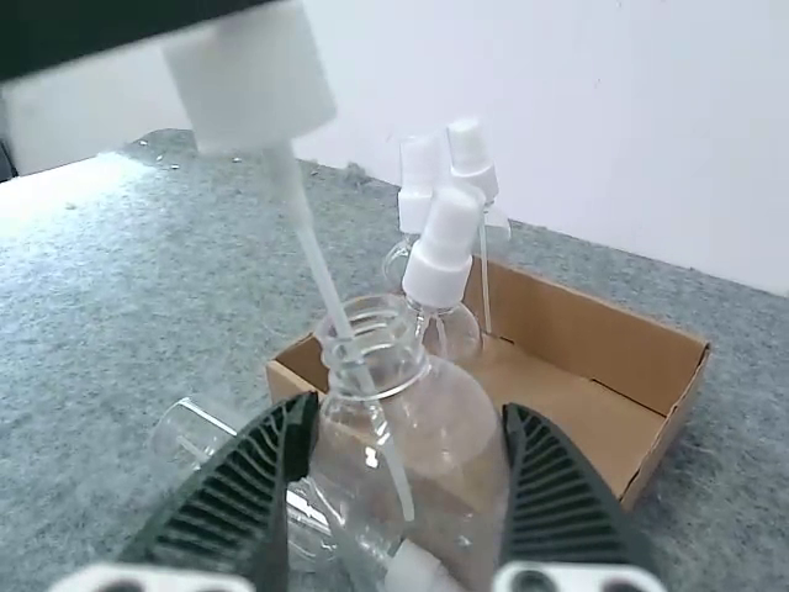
**closest to cam between the white cap at x=439, y=262 and the cardboard box at x=614, y=375?**
white cap

**Could you tell me how far apart the cardboard box at x=614, y=375 and the white cap at x=439, y=262 really are, in inches? No need to be exact. Leave out the unit.**
6

**Report the longest visible dimension of the white cap at x=439, y=262. Answer in inches. No need to be exact. Leave out the unit.**
2

